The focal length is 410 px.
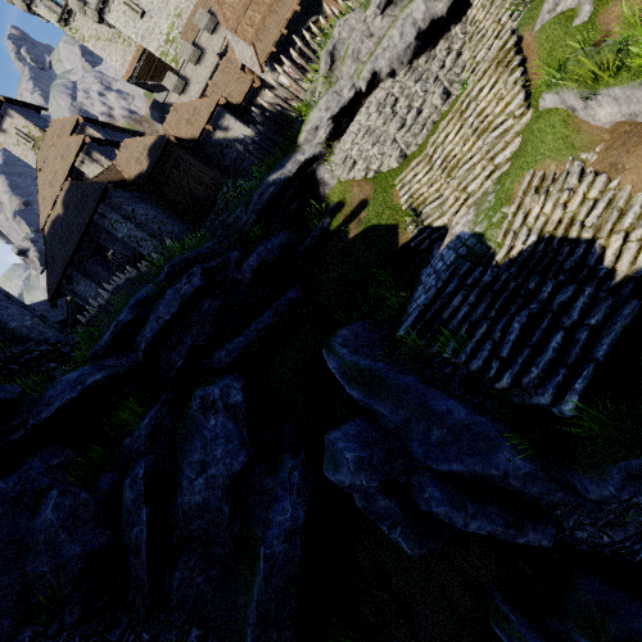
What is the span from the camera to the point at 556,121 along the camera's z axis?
7.99m

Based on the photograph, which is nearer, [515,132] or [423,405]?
[423,405]

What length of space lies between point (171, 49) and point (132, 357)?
4293 cm

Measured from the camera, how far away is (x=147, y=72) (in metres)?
45.4

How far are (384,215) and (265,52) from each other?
14.5m

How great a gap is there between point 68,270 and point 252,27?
54.1 ft

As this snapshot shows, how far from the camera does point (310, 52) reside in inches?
685

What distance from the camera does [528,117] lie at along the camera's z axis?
875 cm

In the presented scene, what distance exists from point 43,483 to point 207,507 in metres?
3.58

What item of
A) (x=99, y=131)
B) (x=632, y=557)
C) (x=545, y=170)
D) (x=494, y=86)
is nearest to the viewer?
(x=632, y=557)

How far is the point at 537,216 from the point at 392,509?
6.37m

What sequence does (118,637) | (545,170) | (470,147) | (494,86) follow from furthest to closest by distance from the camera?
(470,147), (494,86), (118,637), (545,170)

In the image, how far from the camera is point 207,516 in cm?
1002

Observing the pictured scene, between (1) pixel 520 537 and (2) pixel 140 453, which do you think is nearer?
(1) pixel 520 537

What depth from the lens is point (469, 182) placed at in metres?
10.9

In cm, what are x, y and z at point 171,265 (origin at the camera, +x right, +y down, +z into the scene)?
(-475, -183, 1335)

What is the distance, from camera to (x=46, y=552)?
28.7ft

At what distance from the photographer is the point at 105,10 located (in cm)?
4154

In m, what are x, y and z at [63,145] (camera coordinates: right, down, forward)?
(-16.46, -11.33, 26.60)

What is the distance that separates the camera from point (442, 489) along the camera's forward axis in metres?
7.11

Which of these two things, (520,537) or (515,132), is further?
(515,132)

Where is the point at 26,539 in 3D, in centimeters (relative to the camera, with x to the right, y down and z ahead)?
(-585, 433, 890)

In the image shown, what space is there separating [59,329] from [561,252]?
16.1m
